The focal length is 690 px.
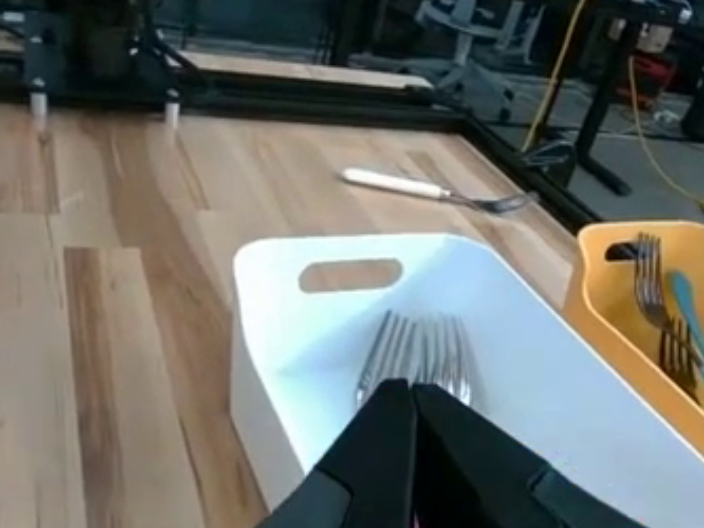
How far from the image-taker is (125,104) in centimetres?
59.1

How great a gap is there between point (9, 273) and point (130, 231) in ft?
0.27

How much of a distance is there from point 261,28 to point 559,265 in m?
3.52

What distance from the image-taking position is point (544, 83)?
3.73 meters

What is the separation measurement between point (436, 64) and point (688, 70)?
1.97 meters

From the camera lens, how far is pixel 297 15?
3778mm

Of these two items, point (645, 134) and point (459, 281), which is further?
point (645, 134)

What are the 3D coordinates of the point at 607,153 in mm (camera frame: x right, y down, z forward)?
(1344, -581, 3621)

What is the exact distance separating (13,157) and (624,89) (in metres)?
3.88

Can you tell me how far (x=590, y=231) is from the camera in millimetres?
411

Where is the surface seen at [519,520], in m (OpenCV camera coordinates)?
(0.015, 0.024, 0.062)

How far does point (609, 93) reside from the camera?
3.31 m

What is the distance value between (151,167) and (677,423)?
0.40 m

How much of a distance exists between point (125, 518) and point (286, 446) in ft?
0.25

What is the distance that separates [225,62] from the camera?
76.6 centimetres

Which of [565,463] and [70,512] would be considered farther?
[565,463]

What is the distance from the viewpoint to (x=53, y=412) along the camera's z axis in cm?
30.5

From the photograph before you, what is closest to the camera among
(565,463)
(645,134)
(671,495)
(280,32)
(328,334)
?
(671,495)

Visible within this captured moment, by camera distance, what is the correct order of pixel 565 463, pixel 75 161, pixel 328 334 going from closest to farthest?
1. pixel 565 463
2. pixel 328 334
3. pixel 75 161

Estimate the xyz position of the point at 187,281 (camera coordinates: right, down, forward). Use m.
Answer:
(-0.099, 0.011, 0.413)

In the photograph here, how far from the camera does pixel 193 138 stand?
586 millimetres

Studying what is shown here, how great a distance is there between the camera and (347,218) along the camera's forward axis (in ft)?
1.72
